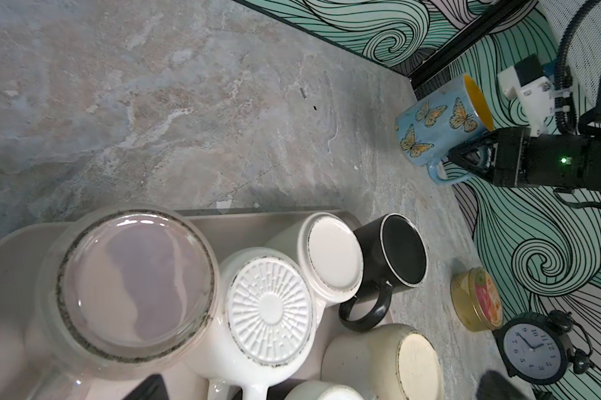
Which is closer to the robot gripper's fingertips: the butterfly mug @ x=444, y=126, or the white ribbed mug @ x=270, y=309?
the white ribbed mug
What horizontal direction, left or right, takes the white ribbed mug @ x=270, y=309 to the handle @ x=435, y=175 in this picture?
right
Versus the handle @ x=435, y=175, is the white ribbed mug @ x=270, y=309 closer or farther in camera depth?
closer
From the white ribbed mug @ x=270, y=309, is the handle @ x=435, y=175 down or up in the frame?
up
